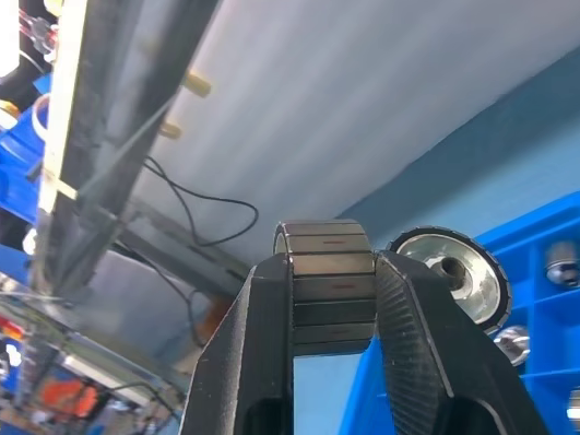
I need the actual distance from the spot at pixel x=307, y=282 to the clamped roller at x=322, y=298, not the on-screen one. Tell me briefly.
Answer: Looks like 6 millimetres.
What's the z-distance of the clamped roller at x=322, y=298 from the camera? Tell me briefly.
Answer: 99 millimetres from the camera.
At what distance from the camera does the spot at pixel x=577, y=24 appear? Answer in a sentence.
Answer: The spot at pixel x=577, y=24 sits about 529 millimetres away.
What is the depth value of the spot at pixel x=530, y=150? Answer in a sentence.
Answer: I'd say 510 millimetres.
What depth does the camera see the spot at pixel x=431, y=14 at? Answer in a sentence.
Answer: The spot at pixel x=431, y=14 sits about 589 millimetres away.
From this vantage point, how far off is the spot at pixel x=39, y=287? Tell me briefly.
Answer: Depth: 862 millimetres.
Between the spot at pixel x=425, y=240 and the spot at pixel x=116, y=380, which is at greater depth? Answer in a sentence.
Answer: I think the spot at pixel x=116, y=380.
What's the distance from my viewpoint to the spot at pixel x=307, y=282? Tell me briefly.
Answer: 98 millimetres.
